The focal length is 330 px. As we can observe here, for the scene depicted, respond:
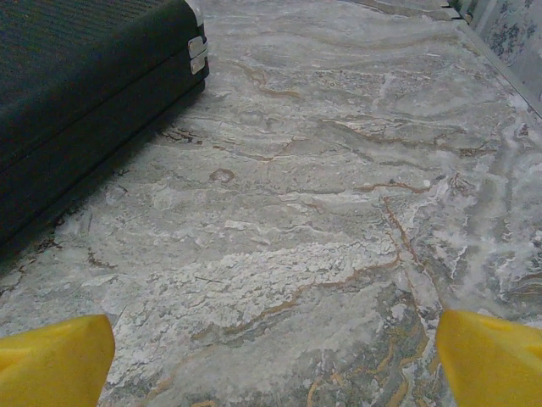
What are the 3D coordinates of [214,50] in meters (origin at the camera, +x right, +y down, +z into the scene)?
(-0.050, -0.134, 0.288)

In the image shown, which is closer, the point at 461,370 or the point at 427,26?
the point at 461,370

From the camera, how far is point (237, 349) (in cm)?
14.1

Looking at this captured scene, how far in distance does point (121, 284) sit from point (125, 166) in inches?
3.08

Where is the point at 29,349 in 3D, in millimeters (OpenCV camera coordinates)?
(-53, 32, 71)

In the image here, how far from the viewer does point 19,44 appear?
159 mm

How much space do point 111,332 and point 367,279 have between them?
0.379ft

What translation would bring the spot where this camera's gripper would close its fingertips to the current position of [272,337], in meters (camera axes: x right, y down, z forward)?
(-0.001, 0.023, 0.052)

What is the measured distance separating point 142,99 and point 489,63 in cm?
29.0

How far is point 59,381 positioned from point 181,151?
158mm

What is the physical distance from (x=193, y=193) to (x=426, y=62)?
235 mm

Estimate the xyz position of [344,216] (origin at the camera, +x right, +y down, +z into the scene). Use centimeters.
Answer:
(4.0, 0.7, 18.5)

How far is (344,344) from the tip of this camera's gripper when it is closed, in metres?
0.064

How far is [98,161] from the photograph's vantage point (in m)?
0.175

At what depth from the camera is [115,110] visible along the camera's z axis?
17.2 centimetres

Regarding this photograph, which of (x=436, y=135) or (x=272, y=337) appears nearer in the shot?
(x=272, y=337)

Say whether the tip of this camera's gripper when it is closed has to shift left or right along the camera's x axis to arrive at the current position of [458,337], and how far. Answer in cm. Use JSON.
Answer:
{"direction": "right", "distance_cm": 4.7}

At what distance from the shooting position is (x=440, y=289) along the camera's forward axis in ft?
0.526

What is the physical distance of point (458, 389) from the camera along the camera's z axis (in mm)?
85

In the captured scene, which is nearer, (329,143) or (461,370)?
(461,370)

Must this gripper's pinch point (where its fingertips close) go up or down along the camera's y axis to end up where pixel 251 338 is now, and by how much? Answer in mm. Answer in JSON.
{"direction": "down", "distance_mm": 24}

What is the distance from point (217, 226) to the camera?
0.179 m

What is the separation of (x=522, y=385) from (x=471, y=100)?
9.70 inches

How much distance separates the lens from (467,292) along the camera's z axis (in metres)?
0.160

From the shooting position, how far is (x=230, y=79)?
0.262 m

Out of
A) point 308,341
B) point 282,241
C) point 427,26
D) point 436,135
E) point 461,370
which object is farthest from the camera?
point 427,26

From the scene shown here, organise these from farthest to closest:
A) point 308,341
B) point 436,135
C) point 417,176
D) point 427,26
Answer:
point 427,26, point 436,135, point 417,176, point 308,341
